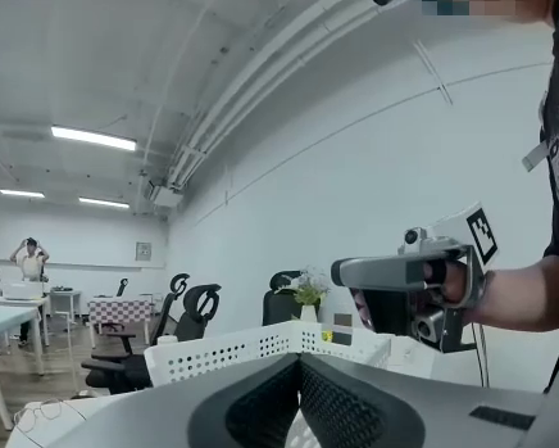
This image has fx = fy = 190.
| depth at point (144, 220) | 5.29 m. |
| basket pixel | (223, 353) |
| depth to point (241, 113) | 1.95 m. |
